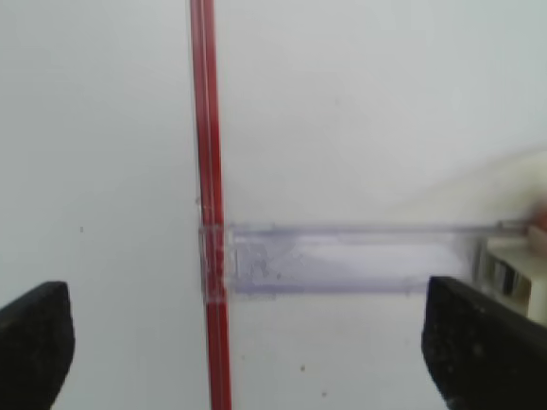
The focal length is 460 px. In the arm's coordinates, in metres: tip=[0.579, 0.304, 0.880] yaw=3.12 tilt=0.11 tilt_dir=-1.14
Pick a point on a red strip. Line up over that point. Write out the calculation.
Red strip: pixel (222, 353)
Spot straight below the gripper: (256, 203)
Gap right in the picture ≈ -0.017 m
Gap up in the picture ≈ -0.084 m
Picture right, in the arm's axes = (cos(yaw), sin(yaw)) = (cos(3.12), sin(3.12)) = (-1.000, 0.022)
Picture up, in the arm's axes = (-sin(yaw), cos(yaw)) = (-0.022, -1.000)
Move = gap right * picture right + gap up * picture up = -0.017 * (-1.000, 0.022) + (-0.084) * (-0.022, -1.000) = (0.019, 0.084) m
Goal = tip + move = (0.579, 0.304) + (0.019, 0.084) = (0.598, 0.388) m
Length of the move = sqrt(0.019^2 + 0.084^2) = 0.086 m
Lined up before moving (within 0.02 m)? 0.086 >= 0.02, so no
